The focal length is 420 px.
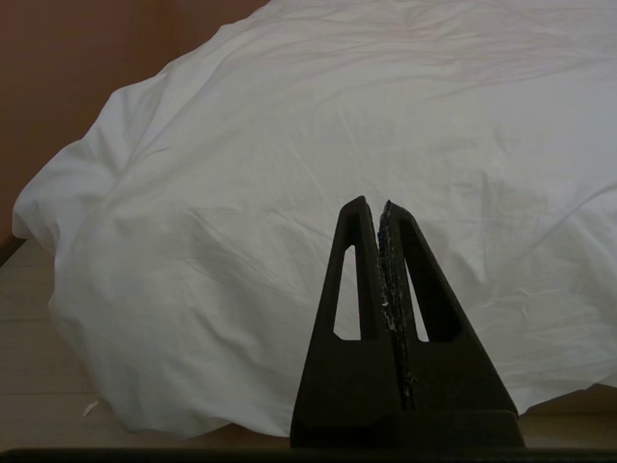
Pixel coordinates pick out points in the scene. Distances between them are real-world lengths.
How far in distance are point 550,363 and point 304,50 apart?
50.1cm

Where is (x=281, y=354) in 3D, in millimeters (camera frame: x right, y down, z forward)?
(-30, 134, 460)

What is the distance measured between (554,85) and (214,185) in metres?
0.394

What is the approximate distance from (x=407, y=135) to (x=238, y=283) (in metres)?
0.236

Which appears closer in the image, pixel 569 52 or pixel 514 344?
pixel 514 344

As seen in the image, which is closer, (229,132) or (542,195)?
(542,195)

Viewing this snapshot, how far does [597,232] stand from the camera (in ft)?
1.233

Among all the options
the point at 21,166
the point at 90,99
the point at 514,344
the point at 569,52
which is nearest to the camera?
the point at 514,344

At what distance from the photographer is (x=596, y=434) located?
0.736 meters

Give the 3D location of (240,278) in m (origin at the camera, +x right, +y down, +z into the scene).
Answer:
(-0.071, 0.049, 0.439)

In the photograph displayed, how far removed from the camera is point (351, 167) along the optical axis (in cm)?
42.8

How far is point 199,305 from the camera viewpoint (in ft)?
1.495

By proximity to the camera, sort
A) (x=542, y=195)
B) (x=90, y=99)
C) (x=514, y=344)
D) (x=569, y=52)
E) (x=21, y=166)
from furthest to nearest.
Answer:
(x=90, y=99)
(x=21, y=166)
(x=569, y=52)
(x=514, y=344)
(x=542, y=195)

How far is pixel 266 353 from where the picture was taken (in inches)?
18.34

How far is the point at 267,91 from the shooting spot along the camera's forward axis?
1.600 ft

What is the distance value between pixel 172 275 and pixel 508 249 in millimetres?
344

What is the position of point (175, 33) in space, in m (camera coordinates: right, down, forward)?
(-0.783, -1.168, 2.515)

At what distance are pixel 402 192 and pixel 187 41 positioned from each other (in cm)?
259.6

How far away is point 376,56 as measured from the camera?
1.752 feet

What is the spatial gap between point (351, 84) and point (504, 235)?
9.52 inches

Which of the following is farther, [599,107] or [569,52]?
[569,52]

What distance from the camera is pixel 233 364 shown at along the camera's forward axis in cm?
48.2

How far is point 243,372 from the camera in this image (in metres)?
0.487
